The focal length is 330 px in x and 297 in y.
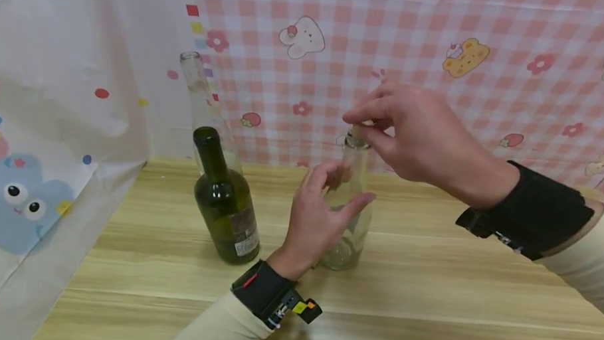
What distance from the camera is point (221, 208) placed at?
45.9 centimetres

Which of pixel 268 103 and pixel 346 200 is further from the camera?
pixel 268 103

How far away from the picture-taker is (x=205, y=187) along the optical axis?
0.444 m

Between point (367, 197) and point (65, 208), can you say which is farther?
point (65, 208)

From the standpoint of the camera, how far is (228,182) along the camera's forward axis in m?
0.446

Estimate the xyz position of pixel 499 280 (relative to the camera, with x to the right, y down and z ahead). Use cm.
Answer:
(33.0, 20.5, 52.8)

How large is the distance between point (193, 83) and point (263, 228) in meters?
0.306

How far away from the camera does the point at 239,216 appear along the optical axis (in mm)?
472

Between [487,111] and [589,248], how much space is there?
43.1cm

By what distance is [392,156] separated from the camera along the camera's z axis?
29.1 cm

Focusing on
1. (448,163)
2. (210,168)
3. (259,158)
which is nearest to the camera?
(448,163)

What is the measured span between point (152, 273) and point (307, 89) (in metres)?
0.443

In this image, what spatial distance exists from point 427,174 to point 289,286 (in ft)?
0.755

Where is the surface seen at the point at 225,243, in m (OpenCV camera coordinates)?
(-0.118, 0.126, 0.510)

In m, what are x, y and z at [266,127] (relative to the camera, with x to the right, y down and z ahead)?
(-0.070, -0.094, 0.683)

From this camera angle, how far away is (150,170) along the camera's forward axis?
0.738m

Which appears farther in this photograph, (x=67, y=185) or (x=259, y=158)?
(x=259, y=158)

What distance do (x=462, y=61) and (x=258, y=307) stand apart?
50.8 centimetres

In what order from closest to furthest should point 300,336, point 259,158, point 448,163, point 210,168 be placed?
point 448,163, point 210,168, point 300,336, point 259,158

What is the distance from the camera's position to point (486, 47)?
0.516 meters

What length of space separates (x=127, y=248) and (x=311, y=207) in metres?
0.389

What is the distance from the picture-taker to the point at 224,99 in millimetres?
639

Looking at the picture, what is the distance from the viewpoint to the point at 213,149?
40.4cm
